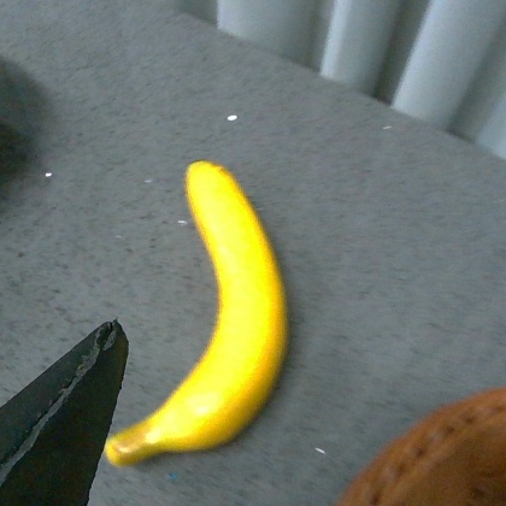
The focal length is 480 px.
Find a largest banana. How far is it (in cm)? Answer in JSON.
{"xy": [233, 378], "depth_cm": 23.4}
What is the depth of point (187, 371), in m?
0.269
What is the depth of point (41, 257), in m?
0.309
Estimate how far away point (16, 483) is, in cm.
6.3
